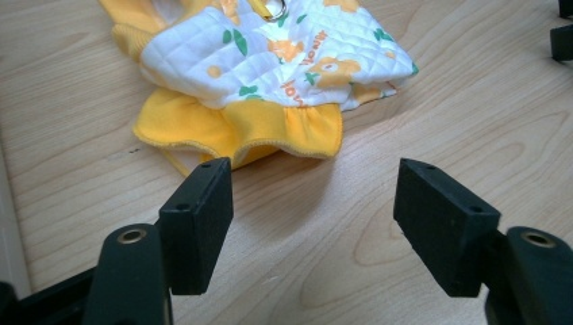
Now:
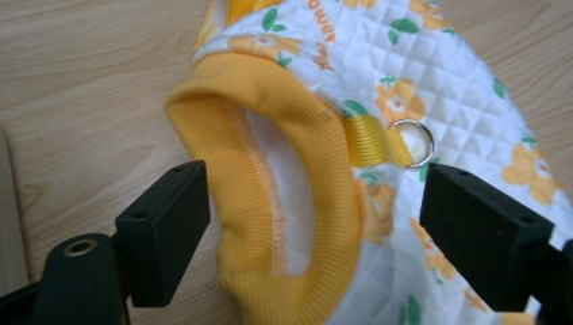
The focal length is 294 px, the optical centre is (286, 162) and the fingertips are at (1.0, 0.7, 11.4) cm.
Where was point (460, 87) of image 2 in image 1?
out of view
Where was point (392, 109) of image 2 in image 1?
out of view
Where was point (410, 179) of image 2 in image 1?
[270, 26]
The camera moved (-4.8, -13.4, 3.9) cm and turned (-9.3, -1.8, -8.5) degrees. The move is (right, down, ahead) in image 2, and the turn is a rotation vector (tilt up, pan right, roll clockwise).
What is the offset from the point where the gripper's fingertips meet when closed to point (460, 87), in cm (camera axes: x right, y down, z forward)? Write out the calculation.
Same point in image 1: out of view, so can't triangulate
Depth ≈ 13.9 cm
Right of the camera = (x − centre x) × depth ÷ focal length = (460 − 286) × 13.9 ÷ 294 = 8.2 cm
Down from the camera = (y − centre y) × depth ÷ focal length = (87 − 162) × 13.9 ÷ 294 = -3.5 cm
Offset = (right, down, depth) − fingertips = (8.2, -3.5, 13.9) − (1.0, 0.7, 11.4) = (7.2, -4.2, 2.5) cm
Would the fingertips close on that exact spot? no
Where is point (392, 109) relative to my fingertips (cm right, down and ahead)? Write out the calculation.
Same point in image 1: out of view, so can't triangulate
Depth ≈ 15.1 cm
Right of the camera = (x − centre x) × depth ÷ focal length = (392 − 286) × 15.1 ÷ 294 = 5.4 cm
Down from the camera = (y − centre y) × depth ÷ focal length = (109 − 162) × 15.1 ÷ 294 = -2.7 cm
Offset = (right, down, depth) − fingertips = (5.4, -2.7, 15.1) − (1.0, 0.7, 11.4) = (4.4, -3.4, 3.7) cm
Would the fingertips close on that exact spot? no
